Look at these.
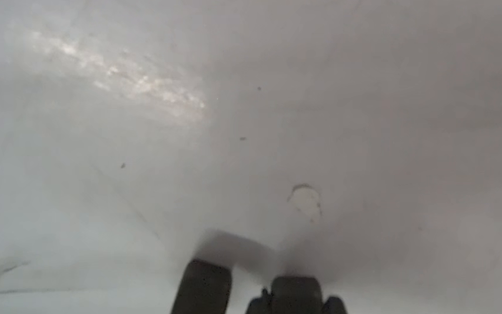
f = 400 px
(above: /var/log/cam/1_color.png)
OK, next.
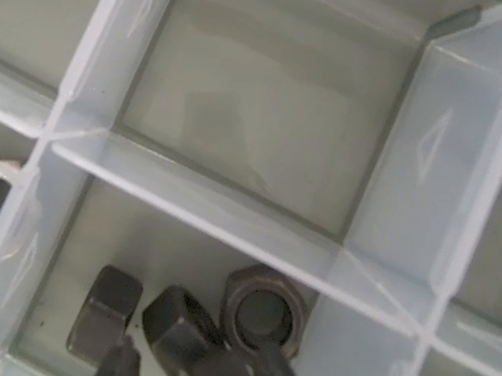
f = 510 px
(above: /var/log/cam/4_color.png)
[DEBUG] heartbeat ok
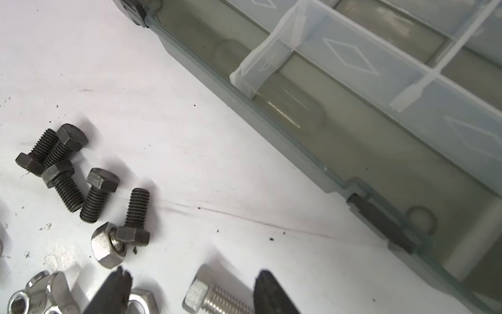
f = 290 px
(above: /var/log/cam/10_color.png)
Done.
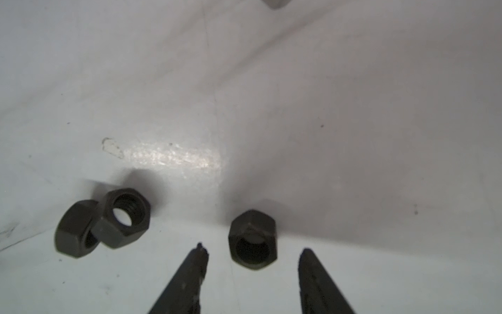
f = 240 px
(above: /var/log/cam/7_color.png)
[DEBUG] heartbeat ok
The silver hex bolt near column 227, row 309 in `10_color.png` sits 17.8 cm from the camera.
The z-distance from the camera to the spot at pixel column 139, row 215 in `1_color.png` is 10.6 cm.
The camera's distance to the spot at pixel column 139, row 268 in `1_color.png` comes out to 11.5 cm.
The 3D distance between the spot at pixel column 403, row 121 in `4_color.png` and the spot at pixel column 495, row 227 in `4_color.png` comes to 3.9 cm.
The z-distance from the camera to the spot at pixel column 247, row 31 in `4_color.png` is 14.1 cm.
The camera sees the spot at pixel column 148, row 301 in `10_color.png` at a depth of 18.5 cm.
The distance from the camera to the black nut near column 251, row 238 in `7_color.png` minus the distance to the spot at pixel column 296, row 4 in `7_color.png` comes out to 3.4 cm.
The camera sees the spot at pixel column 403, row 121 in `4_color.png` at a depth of 14.1 cm.
